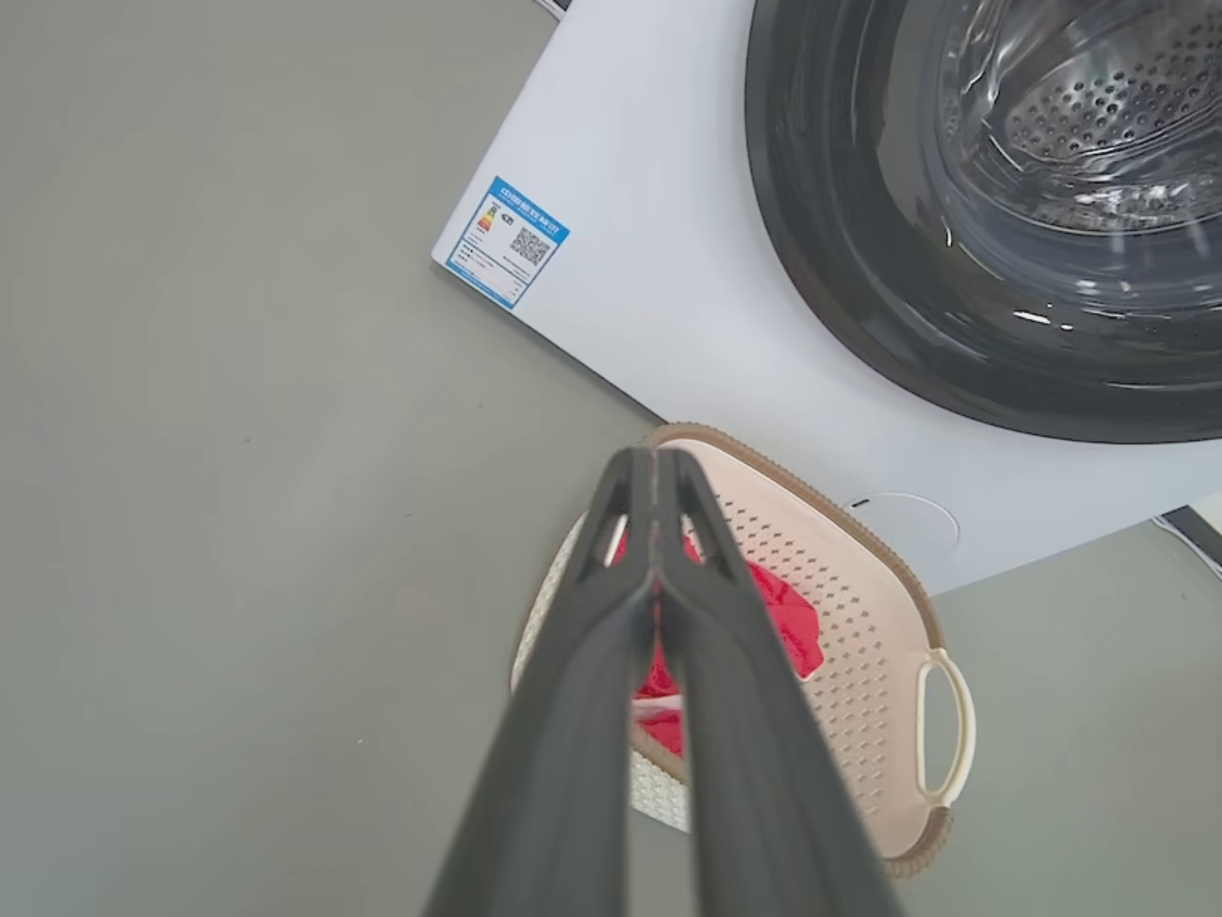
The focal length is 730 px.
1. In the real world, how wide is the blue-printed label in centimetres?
7 centimeters.
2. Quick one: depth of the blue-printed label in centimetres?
60 centimeters.
